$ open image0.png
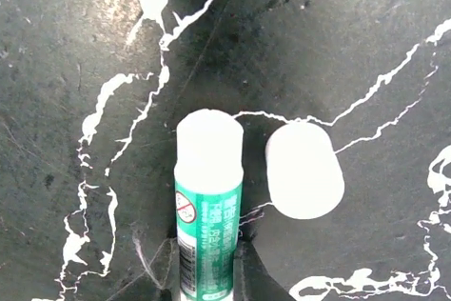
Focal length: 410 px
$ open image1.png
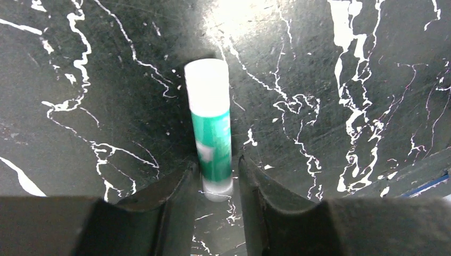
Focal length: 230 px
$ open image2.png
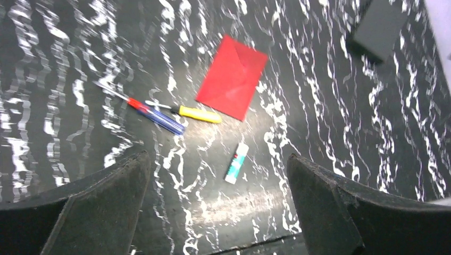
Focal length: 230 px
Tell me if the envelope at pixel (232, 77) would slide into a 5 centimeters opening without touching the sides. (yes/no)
no
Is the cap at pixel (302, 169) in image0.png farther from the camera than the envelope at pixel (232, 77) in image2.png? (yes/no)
no
